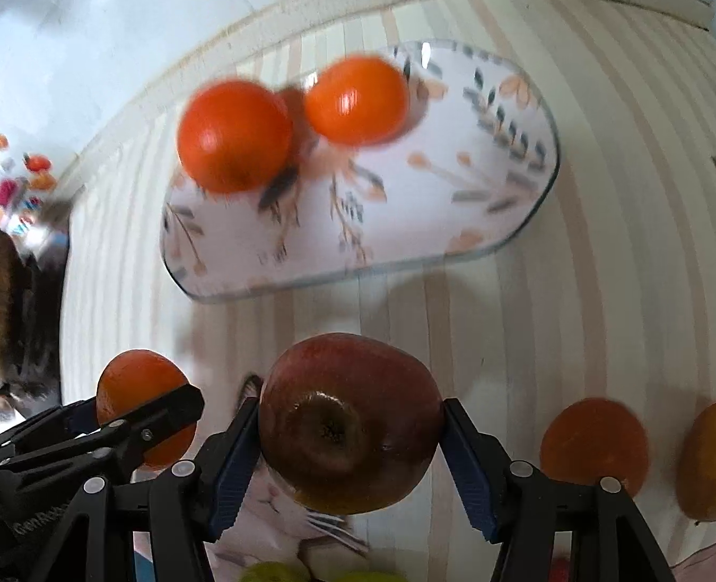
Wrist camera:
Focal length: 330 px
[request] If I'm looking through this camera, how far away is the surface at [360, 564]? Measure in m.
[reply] Approximately 0.155 meters
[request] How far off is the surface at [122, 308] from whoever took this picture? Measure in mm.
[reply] Approximately 285 millimeters
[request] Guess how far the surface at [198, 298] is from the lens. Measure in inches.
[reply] Approximately 7.8 inches
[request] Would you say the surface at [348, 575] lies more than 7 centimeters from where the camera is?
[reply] Yes
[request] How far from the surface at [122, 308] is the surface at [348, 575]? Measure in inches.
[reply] Approximately 12.8 inches
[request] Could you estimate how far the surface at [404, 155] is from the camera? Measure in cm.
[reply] Approximately 18.6 centimeters
